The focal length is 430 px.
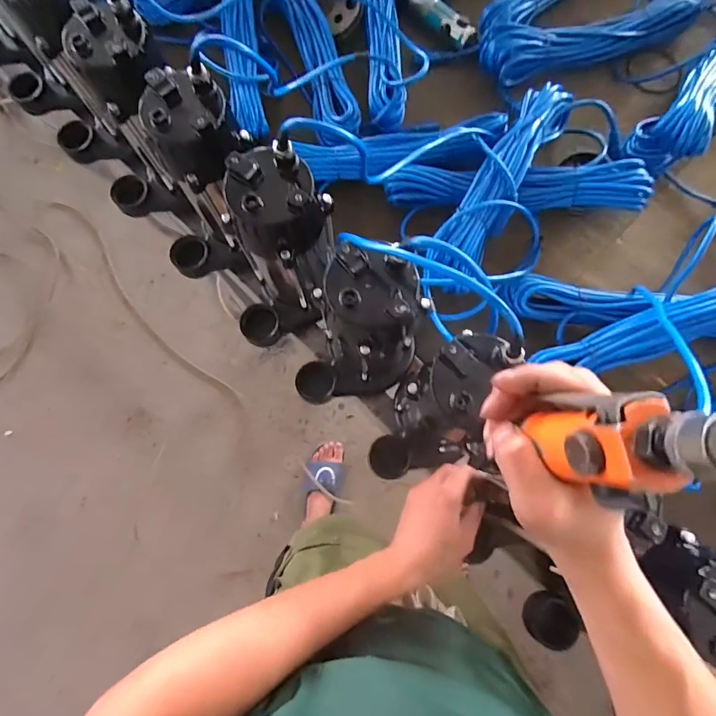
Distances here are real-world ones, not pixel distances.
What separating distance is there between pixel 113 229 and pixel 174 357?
0.47 metres

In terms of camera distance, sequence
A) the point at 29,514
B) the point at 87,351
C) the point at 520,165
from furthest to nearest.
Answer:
the point at 87,351
the point at 29,514
the point at 520,165

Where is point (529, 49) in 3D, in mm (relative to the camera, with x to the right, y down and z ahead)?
(267, -480, 666)

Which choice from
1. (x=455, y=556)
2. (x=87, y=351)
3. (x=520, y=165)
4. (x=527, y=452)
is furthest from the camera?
(x=87, y=351)

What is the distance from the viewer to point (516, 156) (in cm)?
58.7

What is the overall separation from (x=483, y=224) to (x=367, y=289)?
10.92 inches

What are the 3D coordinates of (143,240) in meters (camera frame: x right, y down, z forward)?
(-0.701, -0.385, 1.402)

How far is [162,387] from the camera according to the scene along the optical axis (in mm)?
1509

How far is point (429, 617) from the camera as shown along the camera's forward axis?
46.5cm

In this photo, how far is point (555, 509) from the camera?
8.83 inches

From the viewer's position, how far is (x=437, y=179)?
2.045ft

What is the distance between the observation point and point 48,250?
61.37 inches

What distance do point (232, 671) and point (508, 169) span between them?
0.62m

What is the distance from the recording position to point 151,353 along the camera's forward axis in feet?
5.09

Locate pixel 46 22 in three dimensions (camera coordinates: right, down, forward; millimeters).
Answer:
(-362, -390, 498)

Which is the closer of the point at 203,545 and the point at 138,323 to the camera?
the point at 203,545

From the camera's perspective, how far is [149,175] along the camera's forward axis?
25.21 inches

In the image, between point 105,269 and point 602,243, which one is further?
point 105,269

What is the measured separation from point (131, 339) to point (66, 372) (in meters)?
0.23

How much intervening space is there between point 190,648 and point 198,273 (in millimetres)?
457

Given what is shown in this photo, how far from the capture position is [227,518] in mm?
1351

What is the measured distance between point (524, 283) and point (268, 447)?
104.5cm
